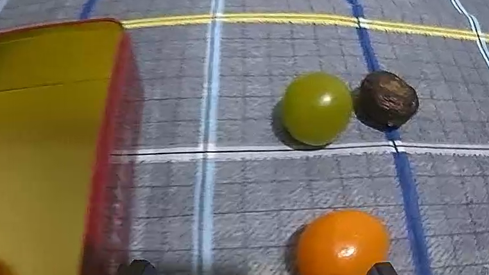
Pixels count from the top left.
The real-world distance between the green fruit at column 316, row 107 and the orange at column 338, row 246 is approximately 70 millimeters.
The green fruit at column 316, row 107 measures 35 millimeters across.
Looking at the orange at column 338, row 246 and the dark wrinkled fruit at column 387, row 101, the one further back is the dark wrinkled fruit.
